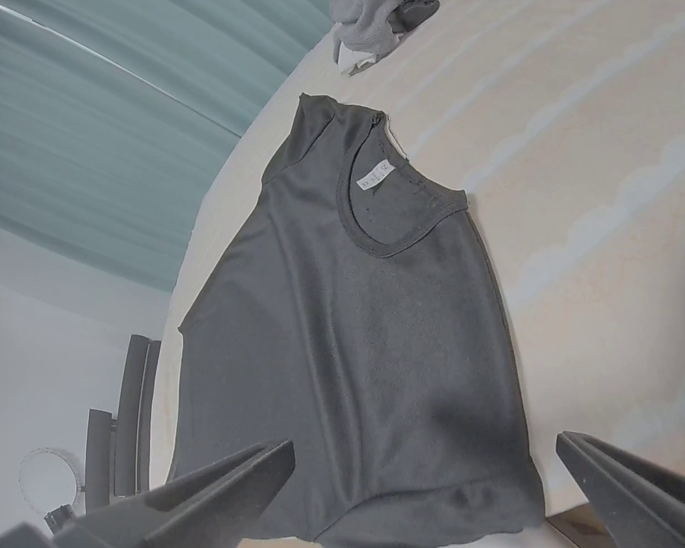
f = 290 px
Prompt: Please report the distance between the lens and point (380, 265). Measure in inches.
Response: 7.6

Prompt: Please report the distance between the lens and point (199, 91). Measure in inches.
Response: 54.5

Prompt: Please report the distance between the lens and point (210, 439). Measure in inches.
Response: 13.6

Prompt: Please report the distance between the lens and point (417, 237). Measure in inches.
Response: 6.8

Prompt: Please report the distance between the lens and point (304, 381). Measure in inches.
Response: 8.5

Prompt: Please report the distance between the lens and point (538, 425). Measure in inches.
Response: 3.4

